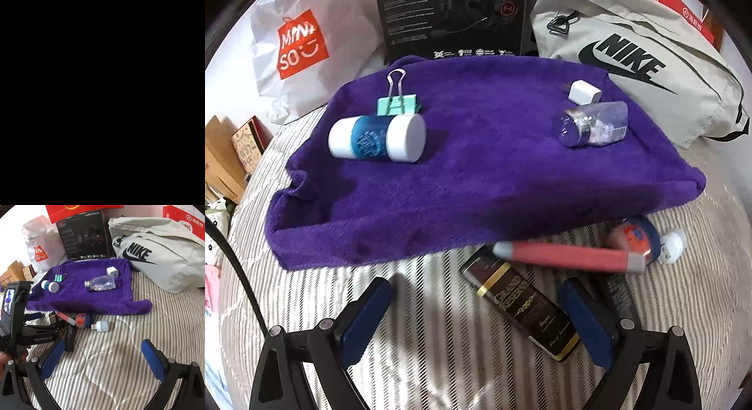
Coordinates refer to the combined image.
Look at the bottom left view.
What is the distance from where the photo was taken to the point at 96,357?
0.548 ft

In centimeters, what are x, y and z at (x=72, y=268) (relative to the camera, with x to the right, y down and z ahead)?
(-11.8, -15.7, 35.6)

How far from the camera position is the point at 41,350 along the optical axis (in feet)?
0.61

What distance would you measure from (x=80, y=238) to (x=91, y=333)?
0.38 m

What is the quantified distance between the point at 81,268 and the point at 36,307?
21.4cm

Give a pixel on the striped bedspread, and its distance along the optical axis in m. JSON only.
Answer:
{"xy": [172, 323], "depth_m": 0.180}

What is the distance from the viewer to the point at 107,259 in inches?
12.35

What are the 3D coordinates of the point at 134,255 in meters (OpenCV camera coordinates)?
(0.100, -0.166, 0.261)

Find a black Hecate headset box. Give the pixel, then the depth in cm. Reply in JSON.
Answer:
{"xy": [84, 235], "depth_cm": 31.7}

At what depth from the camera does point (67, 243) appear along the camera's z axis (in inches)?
14.06

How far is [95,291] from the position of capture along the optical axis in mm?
269

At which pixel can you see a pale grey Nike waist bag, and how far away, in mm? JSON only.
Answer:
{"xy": [164, 257], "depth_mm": 178}

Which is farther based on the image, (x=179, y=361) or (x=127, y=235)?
(x=127, y=235)

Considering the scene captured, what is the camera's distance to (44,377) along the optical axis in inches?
2.10

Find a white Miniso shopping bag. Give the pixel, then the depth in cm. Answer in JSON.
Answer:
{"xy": [38, 247], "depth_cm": 30.2}

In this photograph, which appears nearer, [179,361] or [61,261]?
[179,361]

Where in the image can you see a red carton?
(196, 225)

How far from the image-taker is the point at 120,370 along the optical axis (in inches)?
5.73

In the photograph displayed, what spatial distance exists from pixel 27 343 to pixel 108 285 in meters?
0.23

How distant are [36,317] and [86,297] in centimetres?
15.7

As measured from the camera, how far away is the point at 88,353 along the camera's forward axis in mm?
174

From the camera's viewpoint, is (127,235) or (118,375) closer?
(118,375)
